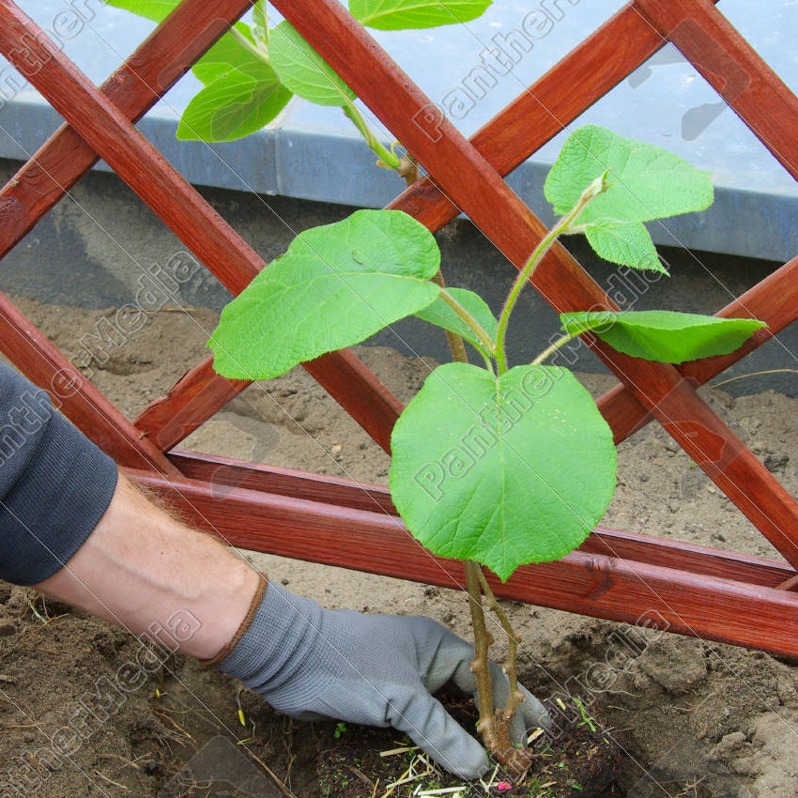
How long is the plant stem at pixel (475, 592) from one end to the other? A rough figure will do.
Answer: Roughly 33 cm.
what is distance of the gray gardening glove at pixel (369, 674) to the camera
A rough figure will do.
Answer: It's 84 cm away.
